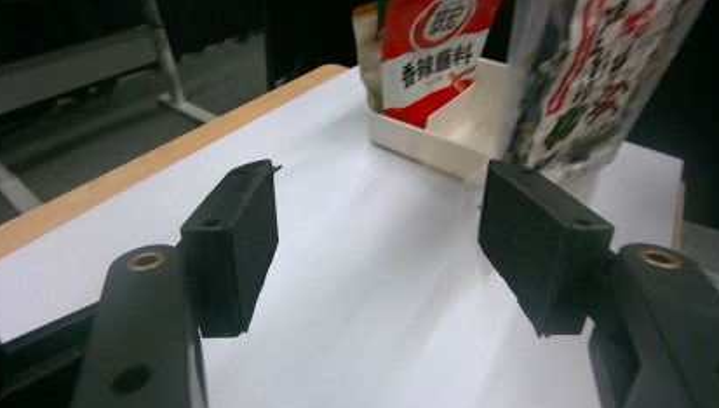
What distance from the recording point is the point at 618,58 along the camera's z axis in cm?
22.5

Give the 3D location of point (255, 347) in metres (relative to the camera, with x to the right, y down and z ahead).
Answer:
(-0.079, 0.109, 0.283)

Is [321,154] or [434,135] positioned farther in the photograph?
[321,154]

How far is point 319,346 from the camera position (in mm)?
287

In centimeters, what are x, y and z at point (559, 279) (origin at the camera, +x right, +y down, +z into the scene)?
(4.0, 1.5, 7.6)

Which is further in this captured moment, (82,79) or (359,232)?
(82,79)

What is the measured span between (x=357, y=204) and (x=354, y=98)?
0.25 m

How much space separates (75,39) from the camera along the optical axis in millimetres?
1714

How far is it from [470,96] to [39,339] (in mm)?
512

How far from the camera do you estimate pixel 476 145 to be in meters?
0.50

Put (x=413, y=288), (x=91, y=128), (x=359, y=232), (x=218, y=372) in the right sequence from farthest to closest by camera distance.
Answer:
1. (x=91, y=128)
2. (x=359, y=232)
3. (x=413, y=288)
4. (x=218, y=372)

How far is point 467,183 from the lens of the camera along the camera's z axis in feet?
1.44

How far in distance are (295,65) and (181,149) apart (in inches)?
45.54

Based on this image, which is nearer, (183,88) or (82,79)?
(82,79)

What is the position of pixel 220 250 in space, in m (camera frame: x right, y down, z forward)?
(-0.028, 0.009, 0.075)

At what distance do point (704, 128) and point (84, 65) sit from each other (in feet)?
6.39

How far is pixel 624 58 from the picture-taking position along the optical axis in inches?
8.95

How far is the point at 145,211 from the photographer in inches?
15.24

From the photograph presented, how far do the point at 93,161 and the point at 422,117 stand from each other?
5.231 ft

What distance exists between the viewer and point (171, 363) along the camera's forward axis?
52mm

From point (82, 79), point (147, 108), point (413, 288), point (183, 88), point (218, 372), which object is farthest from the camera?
point (183, 88)

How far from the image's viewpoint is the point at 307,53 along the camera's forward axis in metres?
1.47

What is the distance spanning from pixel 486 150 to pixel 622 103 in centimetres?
23.2
